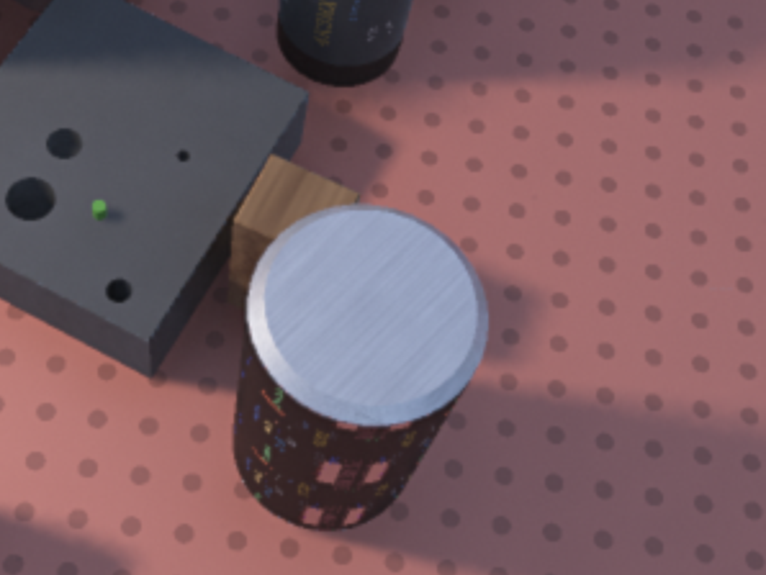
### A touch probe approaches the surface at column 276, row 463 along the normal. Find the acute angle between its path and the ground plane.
0 deg

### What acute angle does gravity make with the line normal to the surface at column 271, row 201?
0 deg

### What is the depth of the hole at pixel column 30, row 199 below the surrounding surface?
17 mm

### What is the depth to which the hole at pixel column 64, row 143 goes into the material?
9 mm

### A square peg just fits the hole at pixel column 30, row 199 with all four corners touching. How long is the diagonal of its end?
18 mm

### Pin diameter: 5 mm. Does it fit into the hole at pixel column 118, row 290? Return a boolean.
True

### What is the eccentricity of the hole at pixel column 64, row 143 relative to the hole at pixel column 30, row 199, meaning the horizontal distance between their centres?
25 mm

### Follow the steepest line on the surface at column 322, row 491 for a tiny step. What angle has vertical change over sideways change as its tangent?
90 deg

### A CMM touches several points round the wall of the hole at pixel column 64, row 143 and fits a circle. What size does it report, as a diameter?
13 mm

